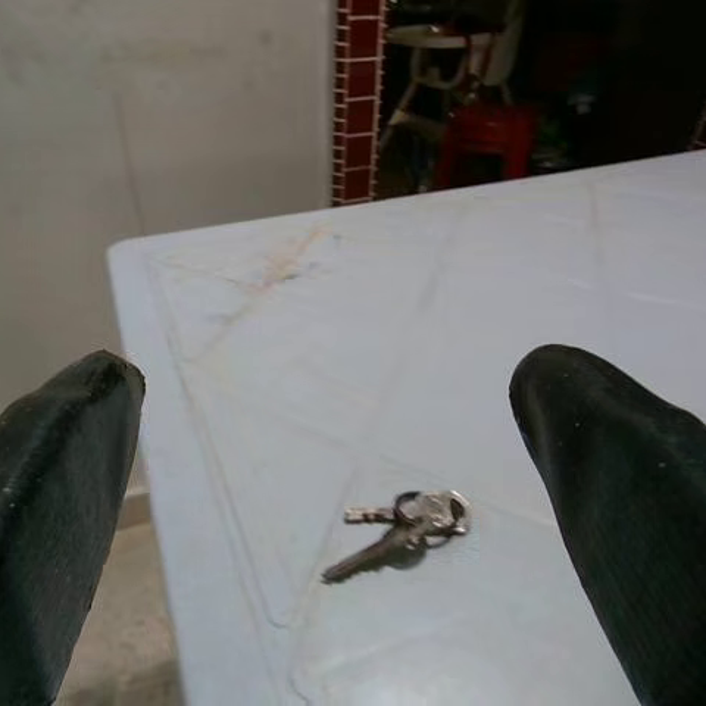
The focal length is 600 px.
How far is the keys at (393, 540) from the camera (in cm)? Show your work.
Real size: about 2.4 cm
Opposite edges: (384, 507), (400, 562)
Apparent size = sqrt((400 - 384)^2 + (562 - 507)^2) = 57 px
Distance from the camera = focal length * real size / apparent size = 600 * 2.4 / 57 = 25.3 cm
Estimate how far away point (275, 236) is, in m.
0.502
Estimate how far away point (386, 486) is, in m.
0.265
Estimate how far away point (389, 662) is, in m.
0.200
